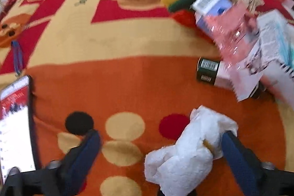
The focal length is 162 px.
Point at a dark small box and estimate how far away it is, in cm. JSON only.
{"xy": [211, 74], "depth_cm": 15.9}
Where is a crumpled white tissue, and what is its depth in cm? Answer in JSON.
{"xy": [186, 157], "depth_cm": 9.4}
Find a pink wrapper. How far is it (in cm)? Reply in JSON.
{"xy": [233, 40], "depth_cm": 12.4}
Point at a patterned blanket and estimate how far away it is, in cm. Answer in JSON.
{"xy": [124, 76], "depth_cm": 18.0}
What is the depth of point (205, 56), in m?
0.195
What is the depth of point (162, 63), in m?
0.189
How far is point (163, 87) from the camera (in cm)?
17.3
